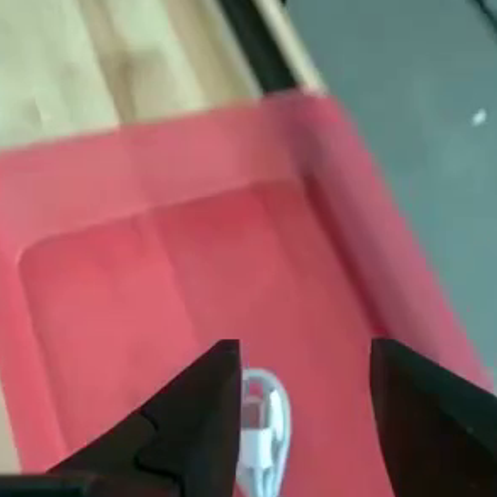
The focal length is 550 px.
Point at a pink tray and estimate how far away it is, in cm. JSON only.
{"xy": [178, 233], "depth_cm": 31.3}
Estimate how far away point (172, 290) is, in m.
0.30
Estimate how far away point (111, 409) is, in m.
0.27
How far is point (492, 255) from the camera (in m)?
1.41
